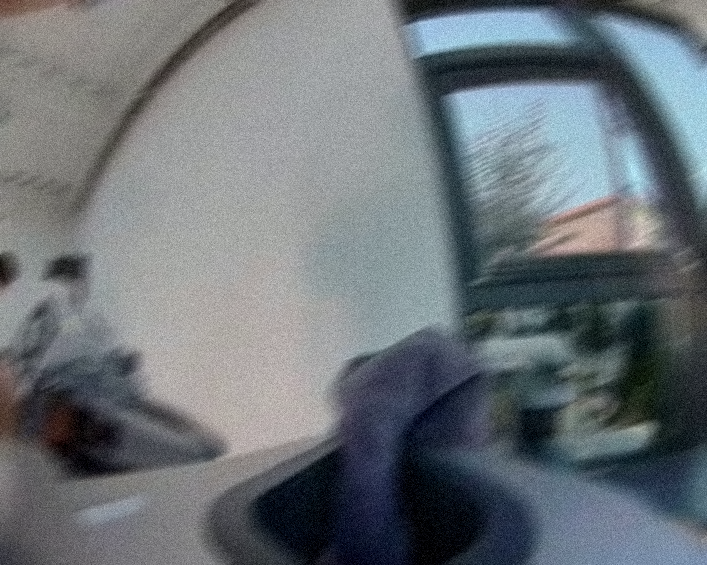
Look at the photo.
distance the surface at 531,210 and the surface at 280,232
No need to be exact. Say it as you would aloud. Sixty-nine centimetres.
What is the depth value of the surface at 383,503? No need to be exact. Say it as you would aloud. Seven centimetres.
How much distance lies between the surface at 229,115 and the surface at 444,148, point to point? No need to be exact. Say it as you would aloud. Sixty-nine centimetres.
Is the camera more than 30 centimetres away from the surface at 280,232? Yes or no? Yes.
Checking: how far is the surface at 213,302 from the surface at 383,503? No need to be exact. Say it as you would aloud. Sixty-three centimetres.
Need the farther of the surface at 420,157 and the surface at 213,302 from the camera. The surface at 213,302.
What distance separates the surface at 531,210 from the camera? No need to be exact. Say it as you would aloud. Sixty centimetres.
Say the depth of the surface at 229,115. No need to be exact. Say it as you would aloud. Seventy centimetres.
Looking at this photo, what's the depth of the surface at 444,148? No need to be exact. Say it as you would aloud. Sixty-three centimetres.
